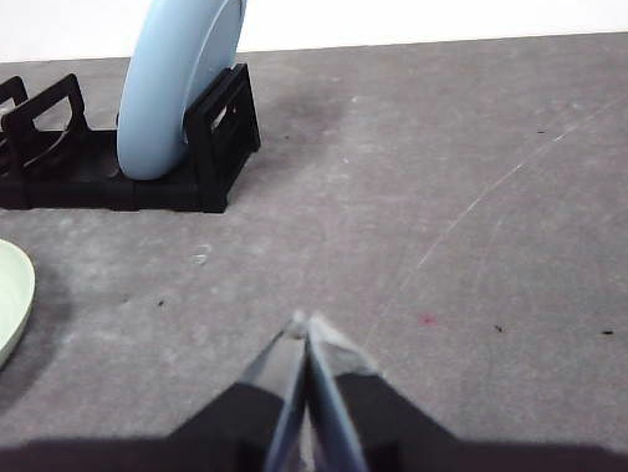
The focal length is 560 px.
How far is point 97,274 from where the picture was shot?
0.374 metres

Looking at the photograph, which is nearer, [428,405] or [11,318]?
[428,405]

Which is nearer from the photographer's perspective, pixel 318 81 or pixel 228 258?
pixel 228 258

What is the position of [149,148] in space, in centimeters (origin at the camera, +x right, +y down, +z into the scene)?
(-11.2, -5.9, 38.0)

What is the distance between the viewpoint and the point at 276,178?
0.462m

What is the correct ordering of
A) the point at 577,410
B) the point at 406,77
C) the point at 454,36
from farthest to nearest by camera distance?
1. the point at 454,36
2. the point at 406,77
3. the point at 577,410

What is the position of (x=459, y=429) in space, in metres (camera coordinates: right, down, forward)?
(0.065, 0.086, 0.253)

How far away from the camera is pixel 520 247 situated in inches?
13.90

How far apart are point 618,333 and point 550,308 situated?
0.112 feet

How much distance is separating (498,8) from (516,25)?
3.3 cm

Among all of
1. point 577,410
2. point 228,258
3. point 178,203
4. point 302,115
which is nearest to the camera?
point 577,410

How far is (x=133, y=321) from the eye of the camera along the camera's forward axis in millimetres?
331

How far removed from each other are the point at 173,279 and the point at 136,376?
8.1 cm

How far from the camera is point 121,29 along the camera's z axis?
0.773 m

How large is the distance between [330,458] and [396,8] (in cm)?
69.8

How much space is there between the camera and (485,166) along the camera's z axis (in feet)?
1.450

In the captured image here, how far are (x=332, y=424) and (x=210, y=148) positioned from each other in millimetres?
331

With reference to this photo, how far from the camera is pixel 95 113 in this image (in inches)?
24.32

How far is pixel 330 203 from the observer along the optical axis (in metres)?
0.420

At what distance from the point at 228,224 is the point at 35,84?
0.475 meters

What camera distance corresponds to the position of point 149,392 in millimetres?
284

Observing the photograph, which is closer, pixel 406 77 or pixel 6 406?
pixel 6 406

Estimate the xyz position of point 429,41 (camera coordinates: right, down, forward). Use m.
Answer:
(0.150, -0.252, 0.725)
